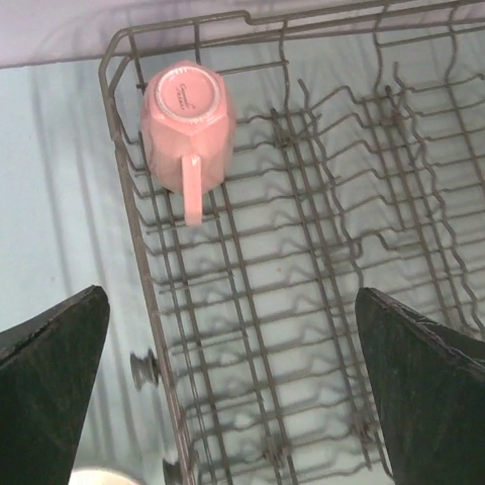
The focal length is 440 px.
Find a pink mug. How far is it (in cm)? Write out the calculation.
Pixel: (188, 108)
Edges: (143, 138), (232, 148)
Apparent size = sqrt((232 - 143)**2 + (148 - 138)**2) = 90 px
Physical size ~ 7.2 cm
Depth = focal length * physical size / apparent size = 440 * 7.2 / 90 = 35.2 cm
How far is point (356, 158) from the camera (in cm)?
45.2
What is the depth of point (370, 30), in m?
0.463
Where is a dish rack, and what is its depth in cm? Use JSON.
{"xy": [441, 181], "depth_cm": 45.9}
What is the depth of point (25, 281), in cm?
40.3
